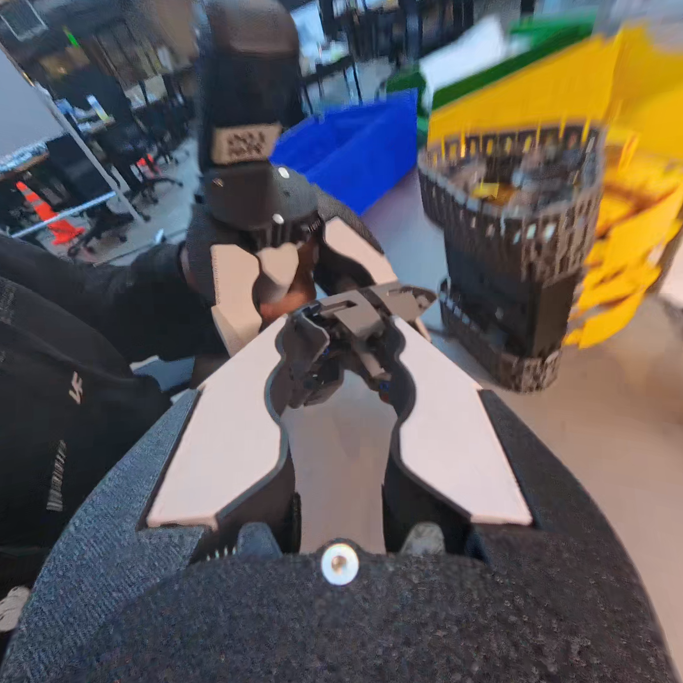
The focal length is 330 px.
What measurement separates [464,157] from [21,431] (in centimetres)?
33.8

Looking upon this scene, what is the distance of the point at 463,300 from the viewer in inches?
11.04

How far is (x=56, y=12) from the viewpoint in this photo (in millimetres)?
4701

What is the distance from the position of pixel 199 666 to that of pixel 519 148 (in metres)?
0.274

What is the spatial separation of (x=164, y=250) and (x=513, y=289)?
0.345 meters

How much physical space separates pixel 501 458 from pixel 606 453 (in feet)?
0.637

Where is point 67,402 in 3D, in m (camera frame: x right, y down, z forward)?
(-0.201, 0.045, 0.246)

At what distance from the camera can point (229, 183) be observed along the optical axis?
209 mm

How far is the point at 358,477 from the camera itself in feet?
0.802

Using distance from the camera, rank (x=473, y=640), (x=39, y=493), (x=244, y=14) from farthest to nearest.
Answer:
(x=39, y=493), (x=244, y=14), (x=473, y=640)

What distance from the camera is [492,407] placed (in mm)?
86

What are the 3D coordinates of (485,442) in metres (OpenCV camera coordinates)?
(0.034, 0.024, 0.076)

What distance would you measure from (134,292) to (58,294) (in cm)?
6.6

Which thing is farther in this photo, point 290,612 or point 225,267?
point 225,267

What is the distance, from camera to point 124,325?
1.229 feet

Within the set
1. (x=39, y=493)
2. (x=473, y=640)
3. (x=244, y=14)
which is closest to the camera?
(x=473, y=640)

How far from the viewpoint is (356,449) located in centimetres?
26.1

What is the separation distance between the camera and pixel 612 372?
0.241 m

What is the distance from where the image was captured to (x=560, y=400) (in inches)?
9.39

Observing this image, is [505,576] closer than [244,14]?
Yes

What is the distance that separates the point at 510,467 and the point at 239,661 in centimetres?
5.9

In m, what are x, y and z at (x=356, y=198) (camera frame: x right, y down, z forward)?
(0.026, -0.219, 0.515)
